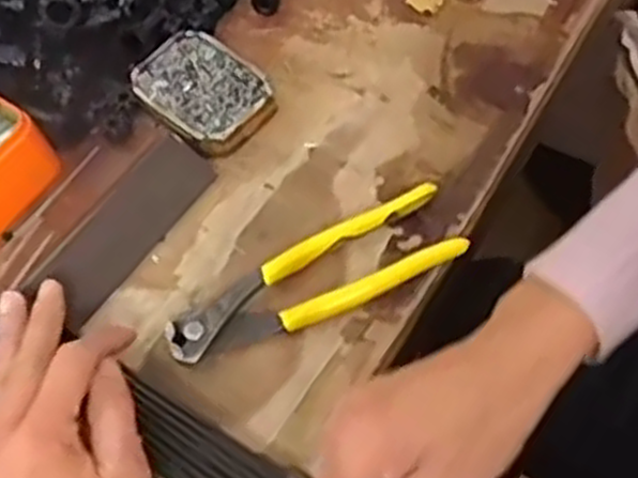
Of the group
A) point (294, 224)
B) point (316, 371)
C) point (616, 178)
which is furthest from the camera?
point (616, 178)

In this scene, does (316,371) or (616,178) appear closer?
(316,371)

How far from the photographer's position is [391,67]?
0.541 meters

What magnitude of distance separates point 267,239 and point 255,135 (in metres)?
0.073

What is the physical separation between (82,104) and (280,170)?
13.9 centimetres

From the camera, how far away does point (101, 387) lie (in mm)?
430

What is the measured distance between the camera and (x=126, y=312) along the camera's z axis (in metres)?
0.491

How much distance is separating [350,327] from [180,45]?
0.222 meters

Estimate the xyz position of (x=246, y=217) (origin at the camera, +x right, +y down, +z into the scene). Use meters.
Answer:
(-0.041, -0.013, 0.510)

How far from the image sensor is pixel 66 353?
433mm

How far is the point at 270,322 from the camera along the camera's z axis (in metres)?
0.470

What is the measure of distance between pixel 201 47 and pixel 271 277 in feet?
0.557

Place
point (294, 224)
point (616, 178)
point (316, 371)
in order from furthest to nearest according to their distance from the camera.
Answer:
point (616, 178)
point (294, 224)
point (316, 371)

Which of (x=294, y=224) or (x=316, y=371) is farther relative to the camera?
(x=294, y=224)

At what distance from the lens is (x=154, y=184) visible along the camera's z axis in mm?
538

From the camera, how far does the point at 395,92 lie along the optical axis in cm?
53.4

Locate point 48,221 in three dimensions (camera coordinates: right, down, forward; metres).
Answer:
(-0.160, -0.012, 0.533)

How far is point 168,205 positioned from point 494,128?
20.4cm

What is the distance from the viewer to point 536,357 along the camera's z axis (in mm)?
359

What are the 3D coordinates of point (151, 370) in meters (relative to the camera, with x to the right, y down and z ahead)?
(-0.088, 0.069, 0.476)

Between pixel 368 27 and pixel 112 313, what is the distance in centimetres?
24.3

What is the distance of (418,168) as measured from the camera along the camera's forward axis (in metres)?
0.505
